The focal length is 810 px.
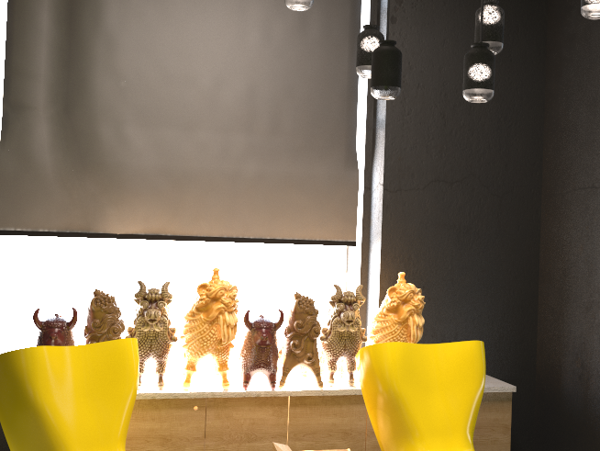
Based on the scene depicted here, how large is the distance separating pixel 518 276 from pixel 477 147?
2.89 ft

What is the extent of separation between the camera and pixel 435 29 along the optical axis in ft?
16.7

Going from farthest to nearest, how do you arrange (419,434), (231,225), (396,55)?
(231,225) → (419,434) → (396,55)

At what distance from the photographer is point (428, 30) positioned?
16.6ft

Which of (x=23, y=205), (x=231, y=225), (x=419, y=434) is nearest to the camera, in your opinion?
(x=419, y=434)

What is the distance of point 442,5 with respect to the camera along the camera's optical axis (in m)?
5.10

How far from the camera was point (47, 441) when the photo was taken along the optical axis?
3322mm

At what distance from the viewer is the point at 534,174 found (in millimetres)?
5294

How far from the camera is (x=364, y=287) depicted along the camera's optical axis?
5.22m

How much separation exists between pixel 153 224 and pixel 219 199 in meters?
0.43

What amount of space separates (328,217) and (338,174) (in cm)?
28

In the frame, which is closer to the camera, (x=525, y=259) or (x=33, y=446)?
(x=33, y=446)

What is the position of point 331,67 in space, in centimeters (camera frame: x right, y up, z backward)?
(20, 100, -514)

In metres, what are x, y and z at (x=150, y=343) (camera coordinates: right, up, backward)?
(-0.79, -0.61, -4.26)

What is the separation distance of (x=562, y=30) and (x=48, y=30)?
3.17 m

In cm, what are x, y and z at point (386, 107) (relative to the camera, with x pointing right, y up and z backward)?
(54, 73, -501)

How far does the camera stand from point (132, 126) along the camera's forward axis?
189 inches

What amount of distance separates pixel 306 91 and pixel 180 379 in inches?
75.7

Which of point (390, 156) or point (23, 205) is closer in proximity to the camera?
point (23, 205)

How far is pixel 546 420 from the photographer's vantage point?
5.19 m

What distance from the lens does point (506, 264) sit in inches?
207

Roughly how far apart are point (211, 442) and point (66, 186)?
1.68m

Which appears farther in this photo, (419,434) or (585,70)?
(585,70)
